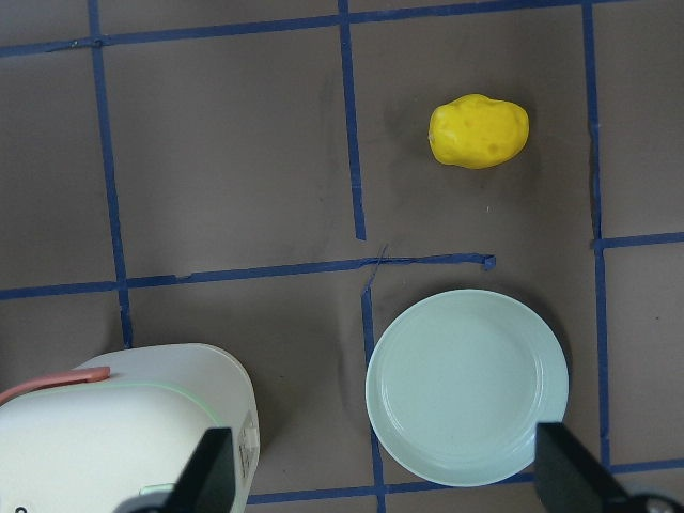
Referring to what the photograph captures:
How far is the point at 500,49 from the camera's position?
1.582ft

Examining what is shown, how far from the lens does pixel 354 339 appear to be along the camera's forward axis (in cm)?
50.7

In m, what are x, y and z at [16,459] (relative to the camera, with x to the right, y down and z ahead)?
(-0.223, 0.138, 0.328)

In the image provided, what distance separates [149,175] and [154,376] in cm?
21.6

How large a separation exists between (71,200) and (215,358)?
22.1cm

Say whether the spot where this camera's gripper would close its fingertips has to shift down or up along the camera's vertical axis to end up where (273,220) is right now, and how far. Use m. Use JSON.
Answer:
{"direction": "up", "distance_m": 0.093}

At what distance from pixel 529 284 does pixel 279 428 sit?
297mm

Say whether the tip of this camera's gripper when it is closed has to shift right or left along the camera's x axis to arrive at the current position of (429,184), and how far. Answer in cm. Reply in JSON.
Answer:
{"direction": "right", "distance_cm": 7.0}

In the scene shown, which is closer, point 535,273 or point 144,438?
point 144,438

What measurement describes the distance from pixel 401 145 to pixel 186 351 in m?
0.283

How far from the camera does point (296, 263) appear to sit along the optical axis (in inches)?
19.69

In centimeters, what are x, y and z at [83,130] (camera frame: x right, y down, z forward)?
(-26.2, -12.1, 48.7)

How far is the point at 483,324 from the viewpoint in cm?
49.7

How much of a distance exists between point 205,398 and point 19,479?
0.423ft

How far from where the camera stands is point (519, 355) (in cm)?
50.1

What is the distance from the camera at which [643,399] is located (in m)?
0.513

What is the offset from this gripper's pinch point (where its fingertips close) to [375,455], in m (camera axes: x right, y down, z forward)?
(0.018, 0.153, 0.358)

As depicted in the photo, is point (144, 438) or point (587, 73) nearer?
point (144, 438)

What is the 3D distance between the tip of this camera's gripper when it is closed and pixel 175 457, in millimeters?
224

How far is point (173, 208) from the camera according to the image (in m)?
0.495

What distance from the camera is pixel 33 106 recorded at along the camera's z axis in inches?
19.09

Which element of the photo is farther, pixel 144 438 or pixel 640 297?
pixel 640 297

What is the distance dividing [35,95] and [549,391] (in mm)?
592

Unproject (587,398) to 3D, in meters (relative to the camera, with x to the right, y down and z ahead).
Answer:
(0.248, 0.151, 0.512)

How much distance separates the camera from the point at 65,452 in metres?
0.329
